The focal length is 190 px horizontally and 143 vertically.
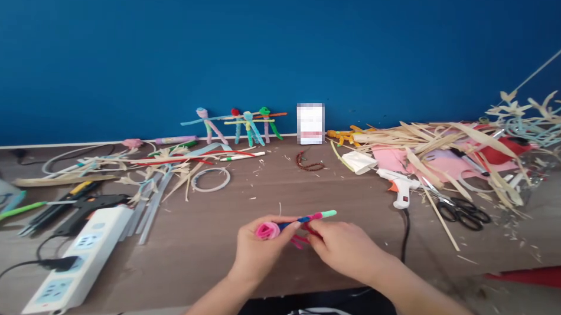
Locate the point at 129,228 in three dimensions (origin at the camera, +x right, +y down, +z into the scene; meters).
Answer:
(-0.291, 0.185, 0.423)

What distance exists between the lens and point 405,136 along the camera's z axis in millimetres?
535

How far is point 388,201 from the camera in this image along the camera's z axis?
40.3cm

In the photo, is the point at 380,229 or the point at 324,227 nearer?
the point at 324,227

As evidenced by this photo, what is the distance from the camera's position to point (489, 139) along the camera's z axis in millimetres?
434

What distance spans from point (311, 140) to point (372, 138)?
18.3 centimetres

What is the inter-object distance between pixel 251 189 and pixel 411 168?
0.41 meters

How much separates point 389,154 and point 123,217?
2.112 ft

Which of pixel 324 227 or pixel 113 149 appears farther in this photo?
pixel 113 149

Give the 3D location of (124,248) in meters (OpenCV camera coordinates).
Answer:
(-0.281, 0.222, 0.400)

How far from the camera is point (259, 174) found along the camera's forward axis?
49.7cm

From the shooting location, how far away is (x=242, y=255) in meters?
0.26

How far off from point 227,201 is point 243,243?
198mm

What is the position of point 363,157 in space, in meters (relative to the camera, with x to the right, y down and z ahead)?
(0.220, 0.001, 0.475)

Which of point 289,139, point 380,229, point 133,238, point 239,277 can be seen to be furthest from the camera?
point 289,139

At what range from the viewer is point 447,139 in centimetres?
49.1

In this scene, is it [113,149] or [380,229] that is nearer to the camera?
[380,229]

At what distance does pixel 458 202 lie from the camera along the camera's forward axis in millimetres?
380

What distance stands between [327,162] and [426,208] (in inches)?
10.34

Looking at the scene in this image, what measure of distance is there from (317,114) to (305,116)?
35mm

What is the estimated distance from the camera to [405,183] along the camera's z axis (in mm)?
408

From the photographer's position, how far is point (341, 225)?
0.26m

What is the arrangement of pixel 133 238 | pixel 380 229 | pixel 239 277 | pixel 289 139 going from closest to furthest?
pixel 239 277 → pixel 380 229 → pixel 133 238 → pixel 289 139
